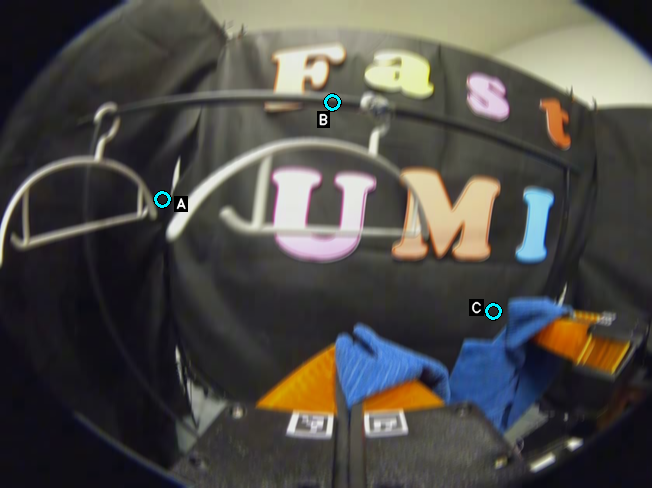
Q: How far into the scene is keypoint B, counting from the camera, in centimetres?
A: 23.9 centimeters
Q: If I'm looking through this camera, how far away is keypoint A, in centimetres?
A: 66.1 centimeters
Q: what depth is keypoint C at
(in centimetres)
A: 63.8 centimeters
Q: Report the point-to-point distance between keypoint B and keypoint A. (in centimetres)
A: 68.2 centimeters
